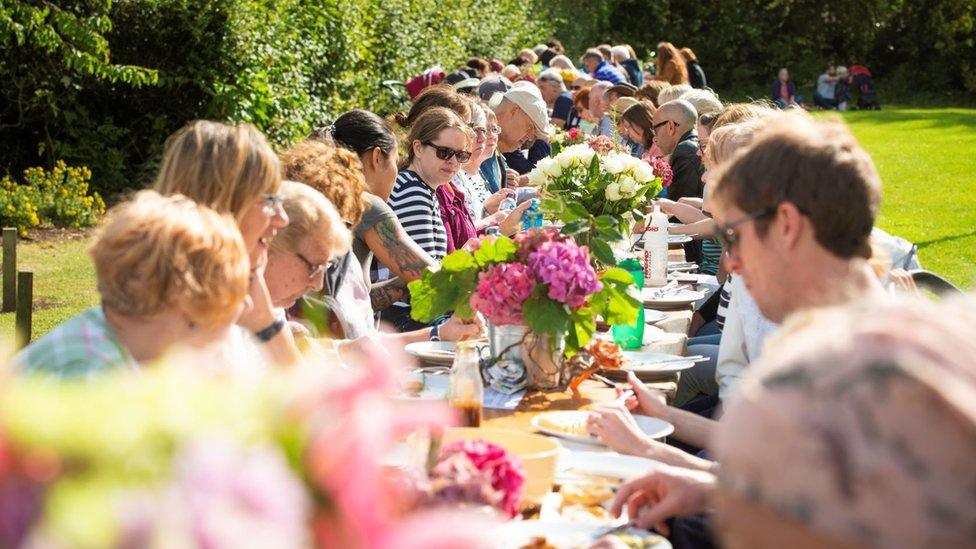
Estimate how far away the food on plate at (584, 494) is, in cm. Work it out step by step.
Endpoints: (559, 492), (614, 492)
Actual span: about 11.6 cm
Span in pixels = 614 - 559 = 55 px
Focal length: about 1150 px
Depth = focal length * actual span / span in pixels = 1150 * 11.6 / 55 = 242.5 cm
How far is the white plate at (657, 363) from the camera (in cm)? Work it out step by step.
Endpoints: (623, 358), (704, 359)
Actual span: about 26.4 cm
Span in pixels = sqrt((704 - 623)^2 + (359 - 358)^2) = 81 px
Depth = focal length * actual span / span in pixels = 1150 * 26.4 / 81 = 374.8 cm
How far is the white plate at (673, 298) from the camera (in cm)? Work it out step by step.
Endpoints: (641, 298), (704, 298)
Actual span: about 27.7 cm
Span in pixels = 704 - 641 = 63 px
Depth = focal length * actual span / span in pixels = 1150 * 27.7 / 63 = 505.6 cm
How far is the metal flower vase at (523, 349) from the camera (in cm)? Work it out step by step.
Endpoints: (489, 352), (563, 352)
Actual span: about 21.9 cm
Span in pixels = 563 - 489 = 74 px
Depth = focal length * actual span / span in pixels = 1150 * 21.9 / 74 = 340.3 cm
